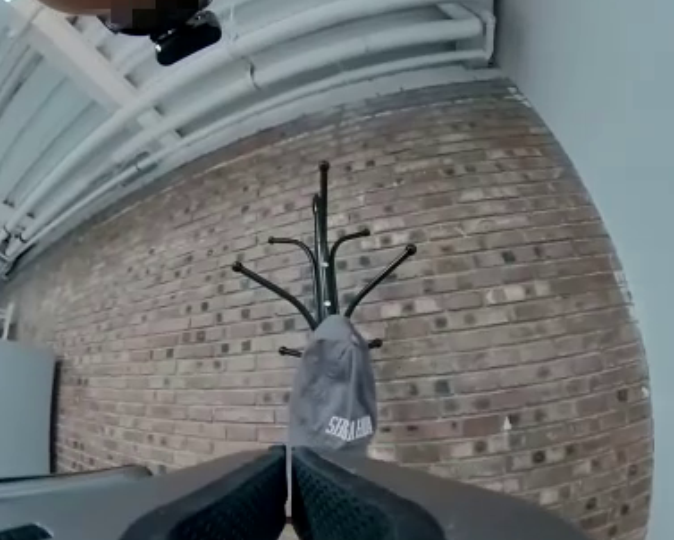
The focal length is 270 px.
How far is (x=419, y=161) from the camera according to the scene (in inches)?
40.98

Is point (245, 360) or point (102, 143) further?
point (102, 143)

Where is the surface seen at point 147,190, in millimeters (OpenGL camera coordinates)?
(-1159, 542, -1422)

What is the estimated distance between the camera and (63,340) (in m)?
1.10

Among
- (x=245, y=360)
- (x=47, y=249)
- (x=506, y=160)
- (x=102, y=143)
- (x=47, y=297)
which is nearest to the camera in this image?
(x=245, y=360)

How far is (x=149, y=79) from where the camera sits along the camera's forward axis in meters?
1.20

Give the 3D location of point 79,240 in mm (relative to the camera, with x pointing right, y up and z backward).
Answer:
(-1876, 293, -1458)

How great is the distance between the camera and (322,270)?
0.61m

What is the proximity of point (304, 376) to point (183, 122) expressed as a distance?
1397 mm

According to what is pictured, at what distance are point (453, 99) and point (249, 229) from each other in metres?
1.11

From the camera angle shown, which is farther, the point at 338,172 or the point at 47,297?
the point at 47,297

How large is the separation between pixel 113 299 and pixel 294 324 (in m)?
1.06

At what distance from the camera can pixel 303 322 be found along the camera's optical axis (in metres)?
0.85

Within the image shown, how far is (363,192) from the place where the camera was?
1.03 meters

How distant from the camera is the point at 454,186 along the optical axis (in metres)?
0.96

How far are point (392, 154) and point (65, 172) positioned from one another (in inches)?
72.33

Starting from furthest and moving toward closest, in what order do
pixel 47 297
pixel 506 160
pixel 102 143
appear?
pixel 47 297 > pixel 102 143 > pixel 506 160

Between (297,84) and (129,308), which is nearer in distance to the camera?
(129,308)

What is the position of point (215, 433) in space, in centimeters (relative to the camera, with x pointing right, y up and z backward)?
(-39.9, -55.3, -74.2)

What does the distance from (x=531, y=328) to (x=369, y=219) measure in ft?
2.04

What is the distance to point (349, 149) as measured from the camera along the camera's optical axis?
1143mm

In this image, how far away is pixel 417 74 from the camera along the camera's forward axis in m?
1.25

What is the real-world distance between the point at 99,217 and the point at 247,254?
1465mm
